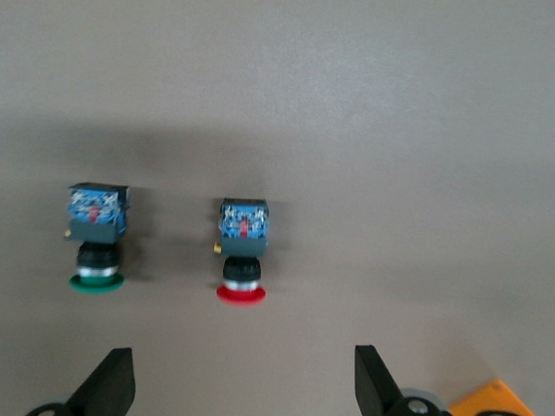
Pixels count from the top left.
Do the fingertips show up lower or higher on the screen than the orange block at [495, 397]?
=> The fingertips are higher in the picture.
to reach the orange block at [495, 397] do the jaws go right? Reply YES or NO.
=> YES
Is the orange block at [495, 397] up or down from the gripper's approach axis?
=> You'd move down.
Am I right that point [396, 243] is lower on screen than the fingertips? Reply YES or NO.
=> NO.
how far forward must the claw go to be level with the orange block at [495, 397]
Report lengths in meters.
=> About 0.159 m, forward only.
